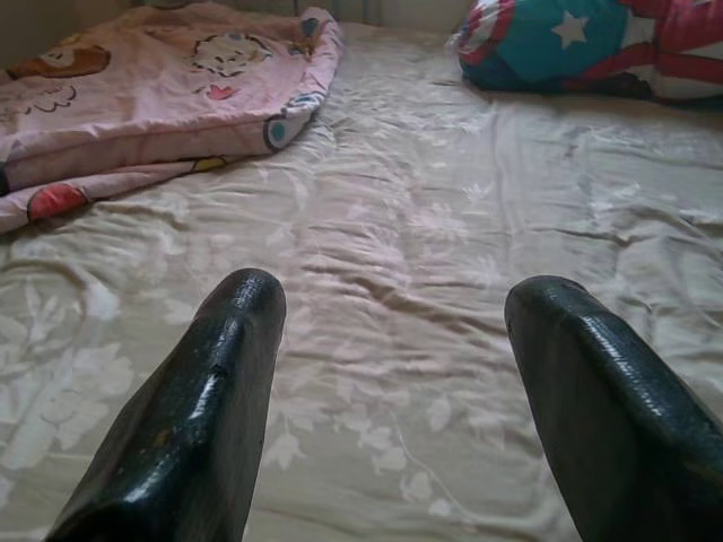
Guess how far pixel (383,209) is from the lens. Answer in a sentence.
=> Measured from the camera, pixel (383,209) is 64.1cm away.
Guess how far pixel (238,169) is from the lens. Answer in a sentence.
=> Measured from the camera, pixel (238,169) is 69.2cm away.
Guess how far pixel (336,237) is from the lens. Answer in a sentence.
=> Measured from the camera, pixel (336,237) is 58.6cm away.
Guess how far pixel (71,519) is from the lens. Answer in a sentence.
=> Measured from the camera, pixel (71,519) is 5.2cm away.
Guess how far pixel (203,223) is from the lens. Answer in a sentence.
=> Measured from the camera, pixel (203,223) is 59.0cm away.
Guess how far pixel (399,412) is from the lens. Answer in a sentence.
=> Measured from the camera, pixel (399,412) is 39.9cm away.
